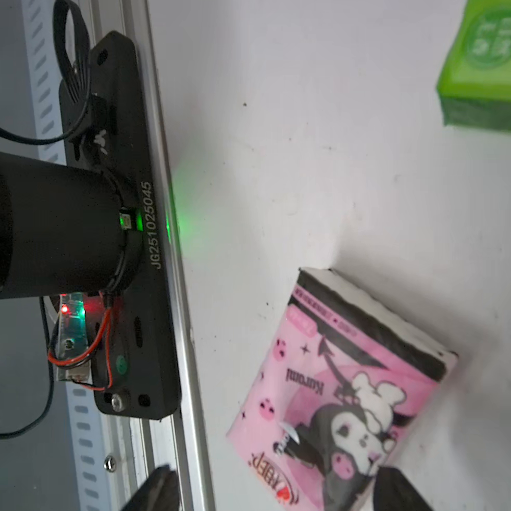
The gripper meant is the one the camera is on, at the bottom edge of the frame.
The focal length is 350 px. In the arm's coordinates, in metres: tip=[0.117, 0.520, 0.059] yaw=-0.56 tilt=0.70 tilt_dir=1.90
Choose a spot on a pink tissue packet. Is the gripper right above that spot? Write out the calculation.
Pink tissue packet: pixel (339, 403)
Going straight down, the gripper lands at: (305, 452)
Gap right in the image ≈ 0.011 m
Gap up in the image ≈ 0.016 m
Image right, in the arm's axes = (cos(yaw), sin(yaw)) = (cos(-0.56), sin(-0.56)) = (0.847, -0.531)
Image up, in the arm's axes = (-sin(yaw), cos(yaw)) = (0.531, 0.847)
Move = gap right × image right + gap up × image up = 0.011 × (0.847, -0.531) + 0.016 × (0.531, 0.847) = (0.018, 0.008) m
Goal = tip + move = (0.117, 0.520) + (0.018, 0.008) = (0.135, 0.528) m
Length of the move = √(0.018² + 0.008²) = 0.01970 m
Lined up (within 0.02 m)? 0.01970 < 0.02, so yes
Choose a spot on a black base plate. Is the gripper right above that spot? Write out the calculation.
Black base plate: pixel (144, 220)
Going straight down, the gripper lands at: (305, 452)
Gap right in the image ≈ -0.105 m
Gap up in the image ≈ 0.078 m
Image right, in the arm's axes = (cos(yaw), sin(yaw)) = (cos(-0.56), sin(-0.56)) = (0.847, -0.531)
Image up, in the arm's axes = (-sin(yaw), cos(yaw)) = (0.531, 0.847)
Move = gap right × image right + gap up × image up = -0.105 × (0.847, -0.531) + 0.078 × (0.531, 0.847) = (-0.048, 0.122) m
Goal = tip + move = (0.117, 0.520) + (-0.048, 0.122) = (0.069, 0.642) m
Length of the move = √((-0.048)² + 0.122²) = 0.131 m
Lined up (within 0.02 m)? 0.131 ≥ 0.02, so no
